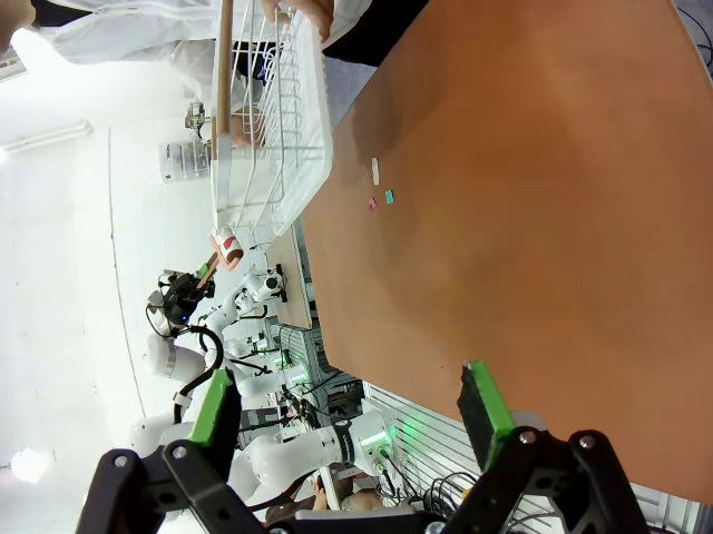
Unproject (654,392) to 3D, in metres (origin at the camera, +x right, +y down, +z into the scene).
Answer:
(0.256, 0.101, 0.270)

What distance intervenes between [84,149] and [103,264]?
1.618 m

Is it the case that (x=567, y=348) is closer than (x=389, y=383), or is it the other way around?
(x=567, y=348)

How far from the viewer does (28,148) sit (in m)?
3.969

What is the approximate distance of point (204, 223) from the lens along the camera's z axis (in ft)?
15.932

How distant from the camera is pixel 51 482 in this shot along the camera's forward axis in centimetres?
350.8

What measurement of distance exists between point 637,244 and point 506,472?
28.9 cm

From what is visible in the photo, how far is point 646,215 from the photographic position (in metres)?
0.268

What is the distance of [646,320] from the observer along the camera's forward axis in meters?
0.278

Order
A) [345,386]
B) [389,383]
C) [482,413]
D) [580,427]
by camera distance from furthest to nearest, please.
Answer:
[345,386], [389,383], [580,427], [482,413]

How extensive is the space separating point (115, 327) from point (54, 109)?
2.882 metres

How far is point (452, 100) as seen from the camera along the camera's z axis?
49.1cm

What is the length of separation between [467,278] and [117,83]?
5047 millimetres

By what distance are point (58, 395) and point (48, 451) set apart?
0.769 metres

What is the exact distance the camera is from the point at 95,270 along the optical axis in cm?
422.2

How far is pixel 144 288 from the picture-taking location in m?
4.449

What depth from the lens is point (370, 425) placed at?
1075 millimetres

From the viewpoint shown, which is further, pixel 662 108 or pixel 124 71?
pixel 124 71

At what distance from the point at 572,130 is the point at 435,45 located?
10.71 inches

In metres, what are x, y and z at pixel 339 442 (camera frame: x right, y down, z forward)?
(-0.051, 0.477, 1.082)

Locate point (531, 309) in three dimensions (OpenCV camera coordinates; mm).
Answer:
(194, 39, 418)

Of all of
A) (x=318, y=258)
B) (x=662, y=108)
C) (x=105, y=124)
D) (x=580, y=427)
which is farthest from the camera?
(x=105, y=124)
